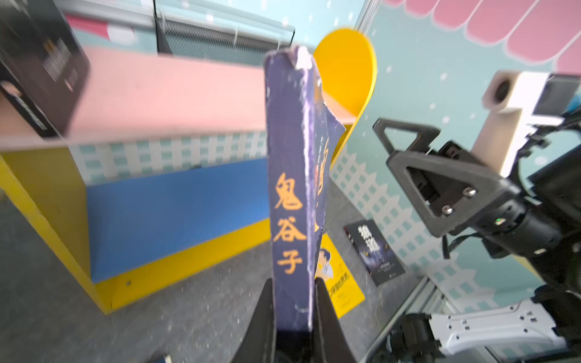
true distance the spot at (350, 117) to the spot at (169, 196) (centimeters): 44.4
true distance the spot at (440, 51) to the spot at (121, 332) (centimeters): 102.6
depth to the spot at (169, 196) (centimeters): 46.9
the spot at (176, 31) depth from viewpoint (centimeters): 47.0
far object the spot at (440, 51) vs the spot at (515, 140): spot at (440, 51)
the spot at (367, 339) depth (from camera) (centimeters): 53.3
